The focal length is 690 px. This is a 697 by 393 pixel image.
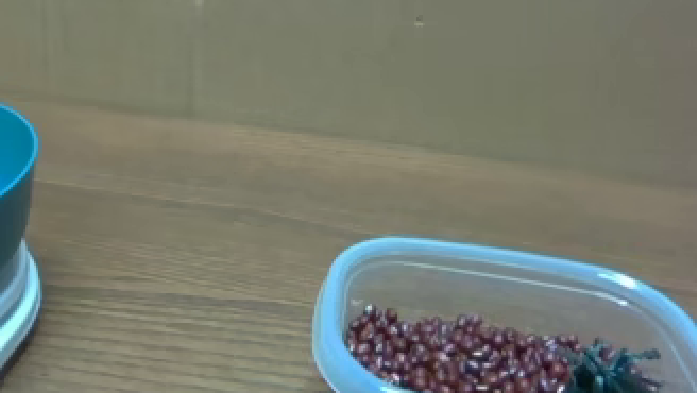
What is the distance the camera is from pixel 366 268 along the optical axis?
34.1 centimetres

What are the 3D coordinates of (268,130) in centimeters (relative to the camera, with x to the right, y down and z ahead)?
(-7.3, -6.0, 62.7)

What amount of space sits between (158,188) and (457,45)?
0.901ft

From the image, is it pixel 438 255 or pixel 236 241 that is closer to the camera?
pixel 438 255

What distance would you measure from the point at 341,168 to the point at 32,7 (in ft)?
1.063

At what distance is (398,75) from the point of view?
0.604m

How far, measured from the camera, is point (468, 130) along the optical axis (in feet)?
2.046

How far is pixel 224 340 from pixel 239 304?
33 millimetres

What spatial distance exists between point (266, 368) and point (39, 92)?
0.418 meters

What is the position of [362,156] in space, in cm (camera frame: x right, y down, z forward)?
(1.0, -3.5, 60.5)

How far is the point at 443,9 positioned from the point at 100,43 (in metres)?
0.307

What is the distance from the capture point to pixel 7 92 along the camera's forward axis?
24.89 inches

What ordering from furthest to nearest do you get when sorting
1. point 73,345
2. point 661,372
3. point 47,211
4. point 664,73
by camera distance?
point 664,73, point 47,211, point 73,345, point 661,372

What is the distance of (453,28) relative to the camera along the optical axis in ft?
1.918

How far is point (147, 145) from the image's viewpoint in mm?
570

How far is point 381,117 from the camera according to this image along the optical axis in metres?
0.622

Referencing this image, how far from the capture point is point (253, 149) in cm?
59.1

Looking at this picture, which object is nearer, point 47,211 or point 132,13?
point 47,211

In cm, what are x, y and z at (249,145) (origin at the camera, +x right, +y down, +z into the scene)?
(-8.6, -4.4, 59.4)

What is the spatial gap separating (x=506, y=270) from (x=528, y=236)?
0.175 meters

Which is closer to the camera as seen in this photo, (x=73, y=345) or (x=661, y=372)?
(x=661, y=372)

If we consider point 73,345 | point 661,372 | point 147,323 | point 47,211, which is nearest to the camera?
point 661,372

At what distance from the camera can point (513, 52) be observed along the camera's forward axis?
59.1 cm
